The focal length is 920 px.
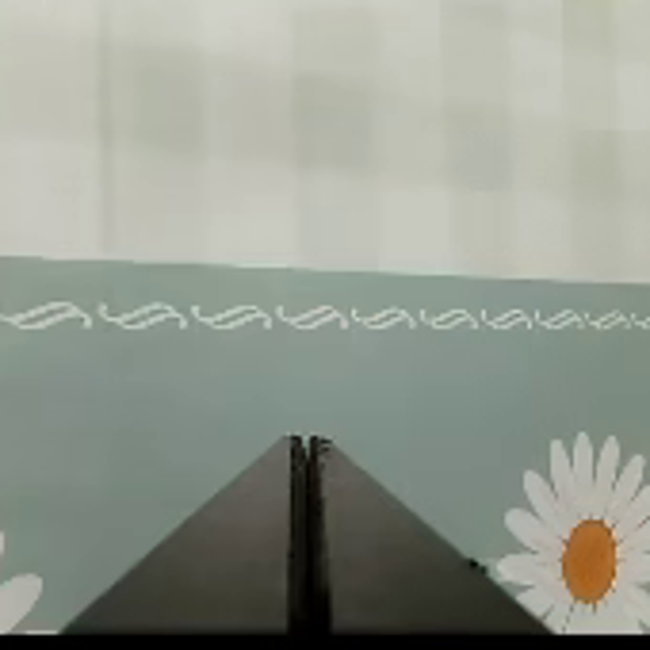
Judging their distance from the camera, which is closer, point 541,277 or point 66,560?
point 66,560

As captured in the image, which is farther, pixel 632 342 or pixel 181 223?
pixel 632 342

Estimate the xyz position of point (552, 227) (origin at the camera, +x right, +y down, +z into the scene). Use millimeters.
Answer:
(107, -46, 433)

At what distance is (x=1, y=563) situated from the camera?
0.920 feet

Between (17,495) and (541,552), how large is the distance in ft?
0.782

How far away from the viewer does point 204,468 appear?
0.322m

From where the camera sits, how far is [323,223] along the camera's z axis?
14.12 inches

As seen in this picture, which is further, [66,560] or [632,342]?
[632,342]

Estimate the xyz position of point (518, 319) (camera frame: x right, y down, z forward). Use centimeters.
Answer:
(8.7, -0.3, 41.7)

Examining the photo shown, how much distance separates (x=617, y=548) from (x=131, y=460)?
0.840 feet

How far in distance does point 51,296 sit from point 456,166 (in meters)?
0.189

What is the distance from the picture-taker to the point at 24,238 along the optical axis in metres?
0.292

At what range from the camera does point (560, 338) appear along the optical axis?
0.432 meters

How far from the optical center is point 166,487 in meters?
0.313

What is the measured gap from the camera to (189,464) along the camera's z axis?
0.319 metres

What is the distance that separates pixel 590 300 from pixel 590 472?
0.271 ft

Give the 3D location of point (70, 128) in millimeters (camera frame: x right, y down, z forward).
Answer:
(-84, -65, 303)

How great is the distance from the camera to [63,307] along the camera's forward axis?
29.7 centimetres

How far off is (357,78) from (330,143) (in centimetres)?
3.2

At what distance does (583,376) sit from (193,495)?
0.689 feet

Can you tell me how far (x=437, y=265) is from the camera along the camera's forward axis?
391 millimetres
